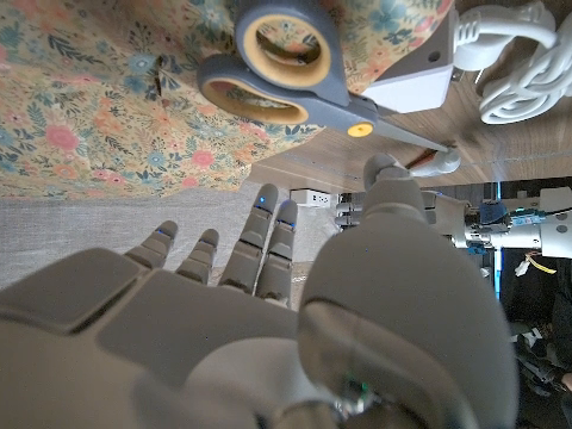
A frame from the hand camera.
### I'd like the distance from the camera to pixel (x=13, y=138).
8.4 inches or so.

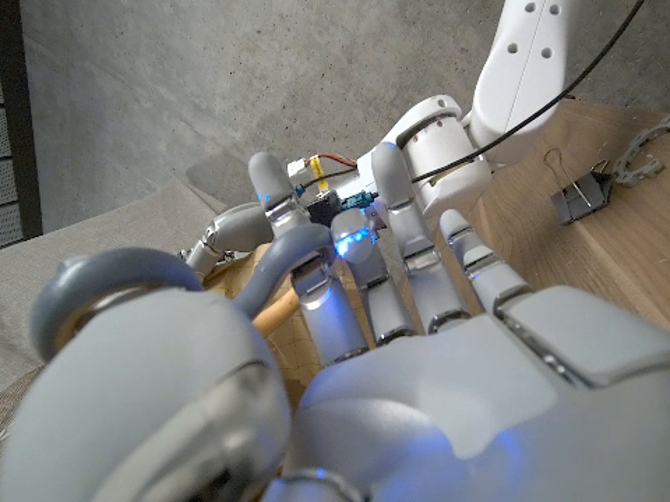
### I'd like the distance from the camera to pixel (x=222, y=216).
11.8 inches or so.

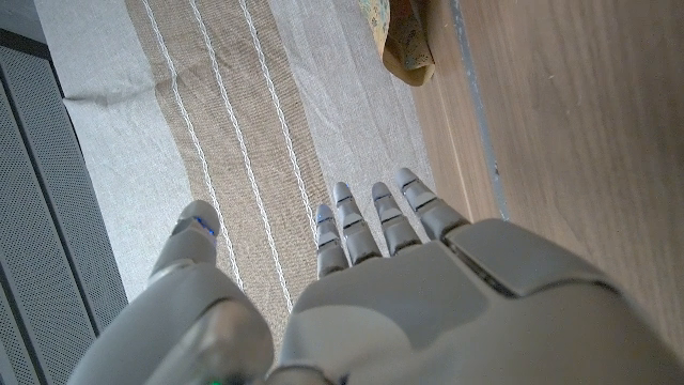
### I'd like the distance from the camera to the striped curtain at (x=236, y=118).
21.6 inches or so.

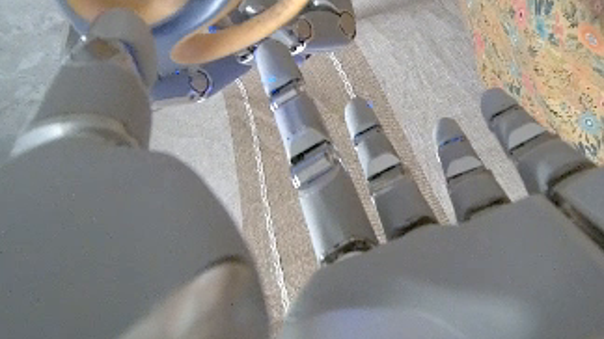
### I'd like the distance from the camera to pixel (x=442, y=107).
24.9 inches or so.

